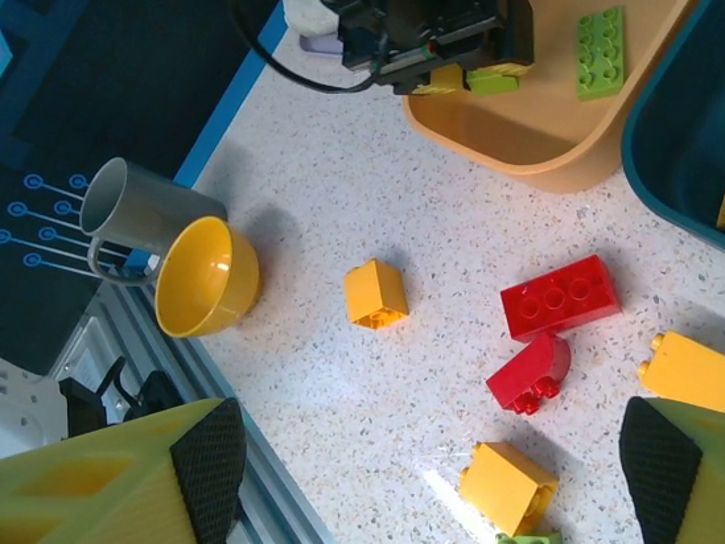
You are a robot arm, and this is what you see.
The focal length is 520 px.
Which half, top or bottom, does the green brick near (x=600, y=48) occupy after the frame is given a three-quarter turn clockwise?
Top.
Would the yellow brick near (x=509, y=487) survive a crop that discards everything to the left of the gripper?
Yes.
Starting at the middle of the photo, does the path to the yellow brick near (x=509, y=487) head towards or away from the left border?
Away from.
